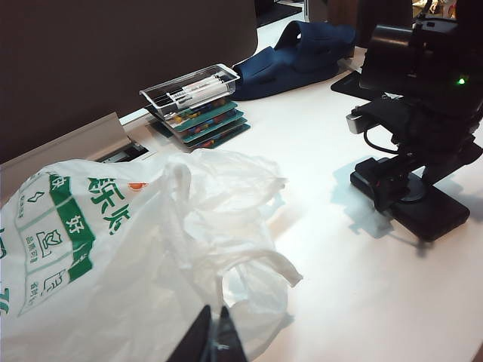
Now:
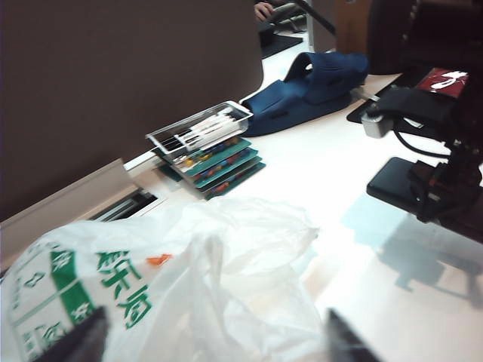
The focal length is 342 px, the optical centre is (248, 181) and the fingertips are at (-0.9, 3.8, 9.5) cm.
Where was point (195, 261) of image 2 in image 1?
[165, 182]
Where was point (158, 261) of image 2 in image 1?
[138, 186]
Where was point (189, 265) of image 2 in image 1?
[160, 188]
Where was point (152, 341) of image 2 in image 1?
[128, 240]
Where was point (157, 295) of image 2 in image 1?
[135, 210]
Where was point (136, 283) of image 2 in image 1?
[119, 203]
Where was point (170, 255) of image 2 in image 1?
[148, 183]
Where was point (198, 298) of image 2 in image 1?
[165, 208]
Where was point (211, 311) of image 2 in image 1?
[175, 217]
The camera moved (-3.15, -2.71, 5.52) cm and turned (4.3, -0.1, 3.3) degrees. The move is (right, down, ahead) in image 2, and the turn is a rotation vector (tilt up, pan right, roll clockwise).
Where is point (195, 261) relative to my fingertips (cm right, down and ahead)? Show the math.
Match in image 1: (165, 182)
Lens distortion: small
Without the rotation = (165, 182) rotated by (-4.3, 0.1, -3.3) degrees = (166, 212)
Disparity in y = 212 − 261 = -49 px
Pixels from centre = 212 − 181 = 31 px
Depth = (focal length × move down − pixels from centre × move ahead) ÷ disparity = (342 × (-2.71) − 31 × 5.52) ÷ (-49) = (-926.82 − 171.12) ÷ (-49) = -1097.94 ÷ (-49) = 22.4 cm
Right of the camera = (x − centre x) × depth ÷ focal length = (195 − 248) × 22.4 ÷ 342 = -3.5 cm
Down from the camera = (y − centre y) × depth ÷ focal length = (261 − 181) × 22.4 ÷ 342 = 5.2 cm
Offset = (right, down, depth) − fingertips = (-3.5, 5.2, 22.4) − (-0.9, 3.8, 9.5) = (-2.6, 1.4, 12.9) cm
Between the fingers? no
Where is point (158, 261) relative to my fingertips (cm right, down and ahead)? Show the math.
Match in image 1: (138, 186)
Lens distortion: small
Without the rotation = (138, 186) rotated by (-4.3, 0.1, -3.3) degrees = (139, 218)
Disparity in y = 218 − 261 = -43 px
Pixels from centre = 218 − 181 = 37 px
Depth = (focal length × move down − pixels from centre × move ahead) ÷ disparity = (342 × (-2.71) − 37 × 5.52) ÷ (-43) = (-926.82 − 204.24) ÷ (-43) = -1131.06 ÷ (-43) = 26.3 cm
Right of the camera = (x − centre x) × depth ÷ focal length = (158 − 248) × 26.3 ÷ 342 = -6.9 cm
Down from the camera = (y − centre y) × depth ÷ focal length = (261 − 181) × 26.3 ÷ 342 = 6.2 cm
Offset = (right, down, depth) − fingertips = (-6.9, 6.2, 26.3) − (-0.9, 3.8, 9.5) = (-6.0, 2.4, 16.8) cm
Between the fingers? no
